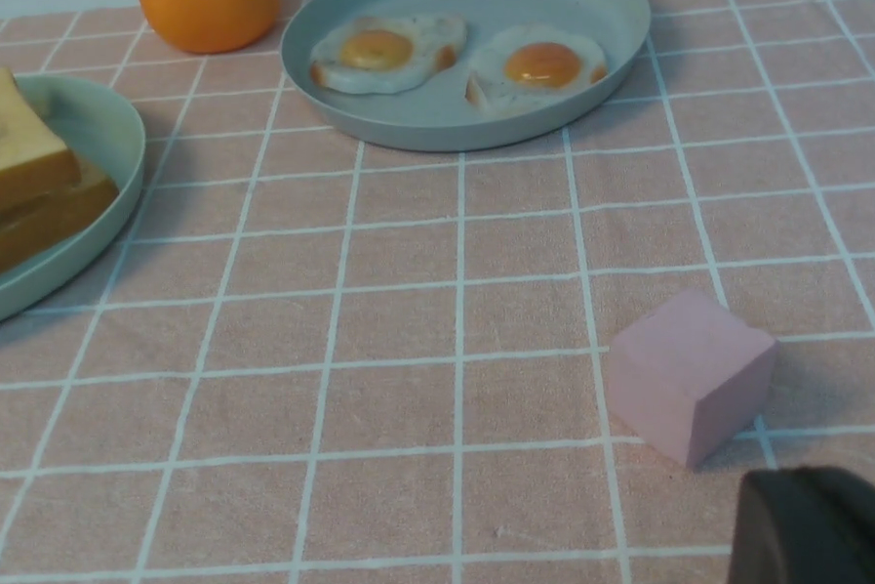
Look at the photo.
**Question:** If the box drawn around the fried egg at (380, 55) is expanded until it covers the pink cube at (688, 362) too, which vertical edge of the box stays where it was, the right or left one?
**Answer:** Left

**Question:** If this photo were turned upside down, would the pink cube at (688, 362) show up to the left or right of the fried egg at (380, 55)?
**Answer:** Left

